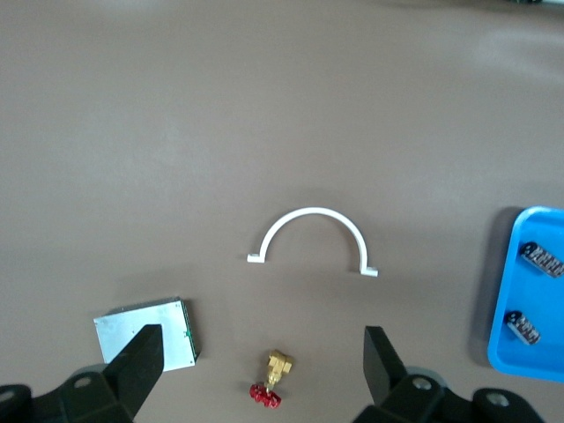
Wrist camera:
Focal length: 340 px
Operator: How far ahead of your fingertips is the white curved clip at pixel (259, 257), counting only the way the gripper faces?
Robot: 0.342 meters
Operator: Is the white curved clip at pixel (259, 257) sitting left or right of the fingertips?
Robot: left
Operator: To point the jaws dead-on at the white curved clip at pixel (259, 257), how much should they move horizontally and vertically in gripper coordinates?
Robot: 0.028 meters left / 0.031 meters down
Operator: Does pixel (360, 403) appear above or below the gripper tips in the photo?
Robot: below
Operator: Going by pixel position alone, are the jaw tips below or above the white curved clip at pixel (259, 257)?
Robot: below
